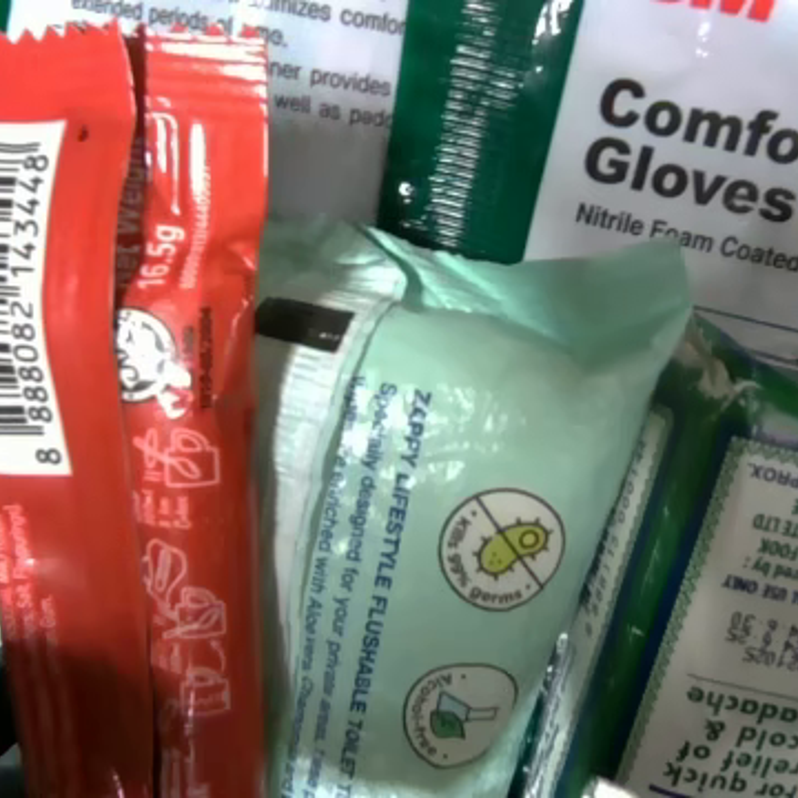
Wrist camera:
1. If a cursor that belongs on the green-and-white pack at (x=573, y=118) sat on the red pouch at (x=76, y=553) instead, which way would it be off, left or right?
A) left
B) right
A)
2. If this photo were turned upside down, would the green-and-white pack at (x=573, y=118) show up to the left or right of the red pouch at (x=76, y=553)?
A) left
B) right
A)
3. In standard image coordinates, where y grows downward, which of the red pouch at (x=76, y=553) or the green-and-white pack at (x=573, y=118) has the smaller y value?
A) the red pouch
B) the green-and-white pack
B)
